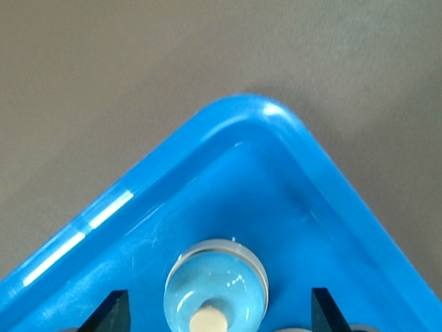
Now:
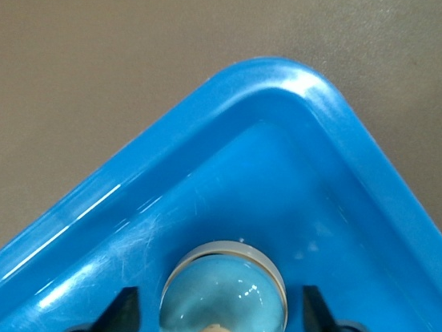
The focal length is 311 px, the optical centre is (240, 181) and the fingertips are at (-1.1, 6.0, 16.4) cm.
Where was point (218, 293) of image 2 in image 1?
[210, 282]
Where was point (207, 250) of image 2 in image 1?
[202, 247]
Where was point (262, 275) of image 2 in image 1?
[246, 267]
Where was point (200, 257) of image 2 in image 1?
[196, 253]
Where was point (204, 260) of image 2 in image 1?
[199, 255]
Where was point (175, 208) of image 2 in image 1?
[174, 213]
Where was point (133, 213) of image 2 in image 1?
[140, 219]
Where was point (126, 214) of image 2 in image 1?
[134, 220]
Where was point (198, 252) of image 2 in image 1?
[195, 248]
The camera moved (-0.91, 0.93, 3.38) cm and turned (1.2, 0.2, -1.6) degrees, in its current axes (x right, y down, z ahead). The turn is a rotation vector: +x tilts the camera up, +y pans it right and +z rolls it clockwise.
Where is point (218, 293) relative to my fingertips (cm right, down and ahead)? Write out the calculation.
Match in image 1: (210, 282)
Lens distortion: small
With the camera's turn undone = (210, 282) rotated by (-1.2, -0.2, 1.6) degrees = (206, 288)
Shift in x = 206 - 218 = -12 px
Pixels from centre = 206 - 240 = -34 px
Depth = (focal length · move right - pixels from centre · move ahead) / shift = (311 · (-0.91) - (-34) · 3.38) / (-12) = (-283.01 - (-114.92)) / (-12) = -168.09 / (-12) = 14.0 cm
Right of the camera = (x - centre x) · depth / focal length = (218 - 240) · 14.0 / 311 = -1.0 cm
Down from the camera = (y - centre y) · depth / focal length = (293 - 181) · 14.0 / 311 = 5.0 cm
Offset = (right, down, depth) - fingertips = (-1.0, 5.0, 14.0) - (-1.1, 6.0, 16.4) = (0.1, -1.0, -2.4) cm
Would the fingertips close on that exact spot? maybe
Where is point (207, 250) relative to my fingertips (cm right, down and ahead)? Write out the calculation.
Match in image 1: (202, 247)
Lens distortion: small
With the camera's turn undone = (202, 247) rotated by (-1.2, -0.2, 1.6) degrees = (199, 253)
Shift in x = 199 - 207 = -8 px, too small to triangulate
Depth ≈ 15.5 cm
Right of the camera = (x - centre x) · depth / focal length = (207 - 240) · 15.5 / 311 = -1.6 cm
Down from the camera = (y - centre y) · depth / focal length = (250 - 181) · 15.5 / 311 = 3.4 cm
Offset = (right, down, depth) - fingertips = (-1.6, 3.4, 15.5) - (-1.1, 6.0, 16.4) = (-0.5, -2.6, -0.9) cm
Would the fingertips close on that exact spot? no
